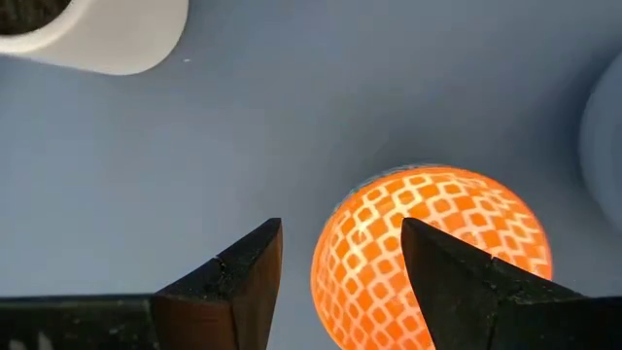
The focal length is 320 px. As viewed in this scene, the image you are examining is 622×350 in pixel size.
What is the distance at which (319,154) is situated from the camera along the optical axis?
21.6cm

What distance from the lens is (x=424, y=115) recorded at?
0.679 feet

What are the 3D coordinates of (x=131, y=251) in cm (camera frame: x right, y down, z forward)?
(-14.0, 5.6, 23.9)

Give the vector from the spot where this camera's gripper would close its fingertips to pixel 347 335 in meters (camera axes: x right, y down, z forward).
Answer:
(0.007, 0.060, 0.047)

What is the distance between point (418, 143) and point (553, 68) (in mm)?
95

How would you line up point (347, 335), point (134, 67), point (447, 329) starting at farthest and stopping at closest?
point (134, 67) > point (347, 335) > point (447, 329)

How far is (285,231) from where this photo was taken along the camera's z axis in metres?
0.226

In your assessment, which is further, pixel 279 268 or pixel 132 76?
pixel 132 76

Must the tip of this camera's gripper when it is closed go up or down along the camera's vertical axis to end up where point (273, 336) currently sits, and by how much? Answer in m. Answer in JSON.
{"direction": "down", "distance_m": 0.101}

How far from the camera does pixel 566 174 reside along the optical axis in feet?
0.669

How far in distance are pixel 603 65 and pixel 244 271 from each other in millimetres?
249

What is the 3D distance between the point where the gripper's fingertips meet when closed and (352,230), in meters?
0.041

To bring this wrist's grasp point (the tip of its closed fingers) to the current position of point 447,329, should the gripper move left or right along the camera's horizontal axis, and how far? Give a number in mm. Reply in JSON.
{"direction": "right", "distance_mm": 23}

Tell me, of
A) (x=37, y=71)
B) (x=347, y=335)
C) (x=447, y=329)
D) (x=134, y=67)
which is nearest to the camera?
(x=447, y=329)

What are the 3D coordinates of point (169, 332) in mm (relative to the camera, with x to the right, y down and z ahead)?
(-17, 19, 38)

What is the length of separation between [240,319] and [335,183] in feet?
0.527

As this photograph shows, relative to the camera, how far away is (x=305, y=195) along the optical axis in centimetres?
22.1

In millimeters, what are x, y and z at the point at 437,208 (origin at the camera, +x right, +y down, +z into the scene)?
(56, 14, 143)

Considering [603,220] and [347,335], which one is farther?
[603,220]

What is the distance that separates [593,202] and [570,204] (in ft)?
0.045

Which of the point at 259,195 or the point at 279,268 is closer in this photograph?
the point at 279,268

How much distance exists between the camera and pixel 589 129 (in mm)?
194

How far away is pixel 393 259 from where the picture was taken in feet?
0.471

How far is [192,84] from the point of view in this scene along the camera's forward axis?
0.217 metres

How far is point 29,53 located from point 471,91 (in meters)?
0.246

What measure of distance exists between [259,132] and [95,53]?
0.101 meters

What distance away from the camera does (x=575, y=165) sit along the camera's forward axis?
0.663 feet
